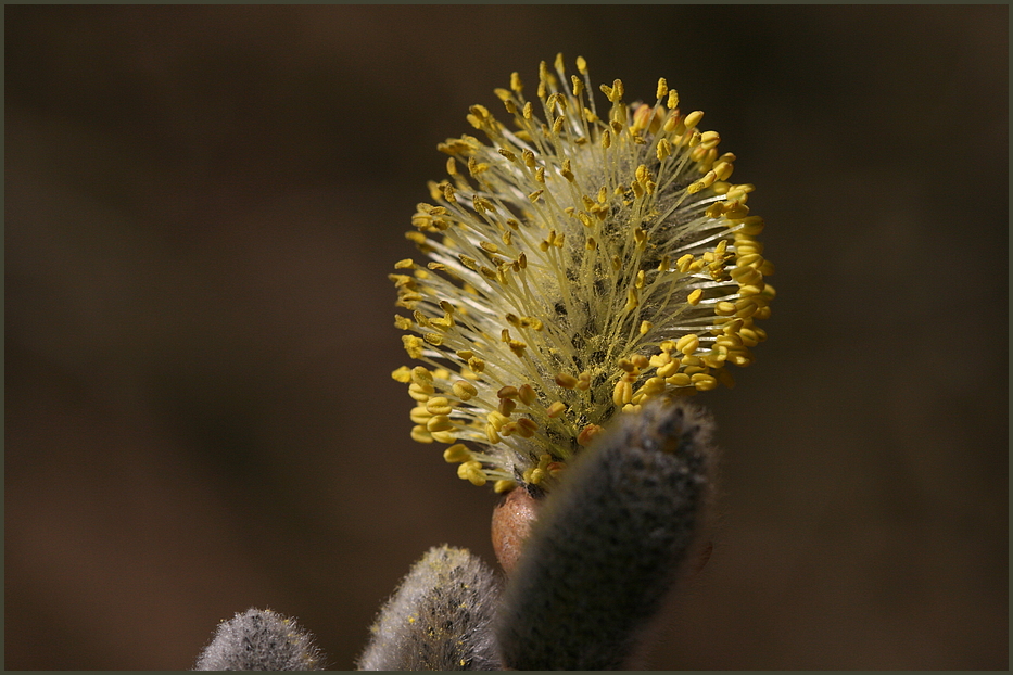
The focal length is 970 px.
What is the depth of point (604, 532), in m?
0.051
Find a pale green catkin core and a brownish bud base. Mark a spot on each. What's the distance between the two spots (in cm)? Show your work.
Pale green catkin core: pixel (573, 275), depth ~ 7.4 cm
Brownish bud base: pixel (513, 525), depth ~ 7.3 cm
Gap in the image plane ~ 2.0 cm
Depth gap = 7.4 - 7.3 = 0.1 cm
Total distance = sqrt(gap in the image plane**2 + depth gap**2) = sqrt(2.0**2 + 0.1**2) = 2.0 cm
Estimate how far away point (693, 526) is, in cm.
5.1
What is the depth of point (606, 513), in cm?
5.1
